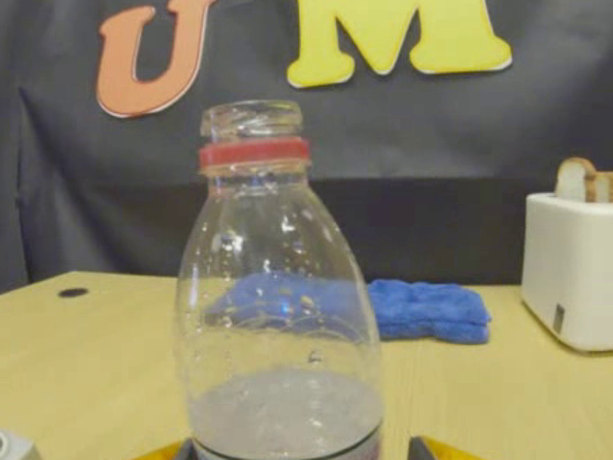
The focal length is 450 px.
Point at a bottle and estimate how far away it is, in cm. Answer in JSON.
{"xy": [279, 351], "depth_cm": 11.5}
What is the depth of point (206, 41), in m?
0.792
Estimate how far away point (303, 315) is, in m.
0.116
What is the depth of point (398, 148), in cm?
67.1
